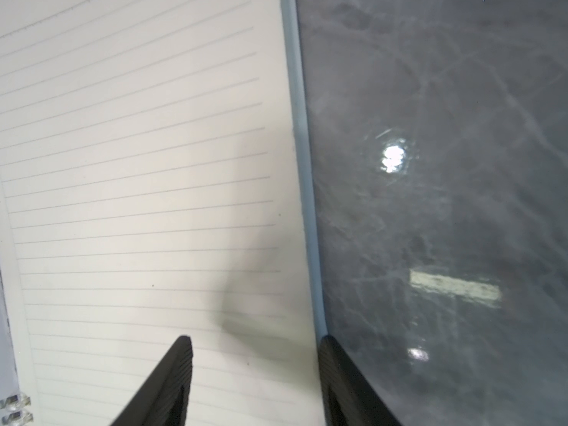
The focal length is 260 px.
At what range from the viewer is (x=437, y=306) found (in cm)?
10.1

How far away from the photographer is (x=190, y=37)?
0.098 metres

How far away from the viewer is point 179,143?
106mm

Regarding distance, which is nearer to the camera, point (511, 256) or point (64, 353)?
point (511, 256)

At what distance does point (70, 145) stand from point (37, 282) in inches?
3.13

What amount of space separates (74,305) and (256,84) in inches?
5.67

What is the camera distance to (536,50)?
85mm

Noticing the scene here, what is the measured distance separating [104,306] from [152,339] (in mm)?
31

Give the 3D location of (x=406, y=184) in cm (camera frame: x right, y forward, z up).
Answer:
(4.3, 9.7, 1.0)

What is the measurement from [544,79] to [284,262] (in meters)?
0.100

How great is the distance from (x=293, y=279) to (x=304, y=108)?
6.4cm

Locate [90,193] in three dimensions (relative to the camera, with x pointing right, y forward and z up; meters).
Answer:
(-0.096, 0.119, 0.009)

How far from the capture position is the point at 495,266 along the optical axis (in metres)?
0.096

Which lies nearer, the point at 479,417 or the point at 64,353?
the point at 479,417

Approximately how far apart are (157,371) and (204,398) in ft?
0.213

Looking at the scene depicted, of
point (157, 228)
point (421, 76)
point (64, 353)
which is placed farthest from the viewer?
point (64, 353)

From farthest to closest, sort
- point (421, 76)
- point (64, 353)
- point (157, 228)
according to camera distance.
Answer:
1. point (64, 353)
2. point (157, 228)
3. point (421, 76)

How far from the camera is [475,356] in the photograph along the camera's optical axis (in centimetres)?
10.1

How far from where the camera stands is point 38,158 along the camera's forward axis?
12.3 centimetres

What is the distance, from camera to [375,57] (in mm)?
93

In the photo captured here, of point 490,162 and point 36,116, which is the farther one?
point 36,116

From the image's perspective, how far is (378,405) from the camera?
0.223 ft

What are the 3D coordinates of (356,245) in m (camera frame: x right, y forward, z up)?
(0.027, 0.103, -0.012)
